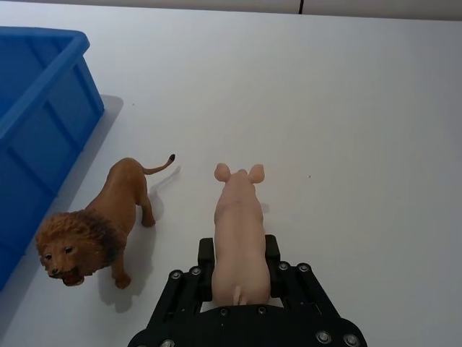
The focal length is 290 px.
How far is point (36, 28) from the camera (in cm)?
23.7
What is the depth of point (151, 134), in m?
0.26
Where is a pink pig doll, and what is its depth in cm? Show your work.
Position in the image: (237, 217)
Endpoints: (214, 234), (265, 234)
Apparent size = 265 - 214 = 51 px
Physical size ≈ 2.8 cm
Distance = focal length · physical size / apparent size = 290 · 2.8 / 51 = 15.9 cm
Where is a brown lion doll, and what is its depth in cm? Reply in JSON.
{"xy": [102, 225], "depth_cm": 13.9}
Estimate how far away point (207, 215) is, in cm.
20.8
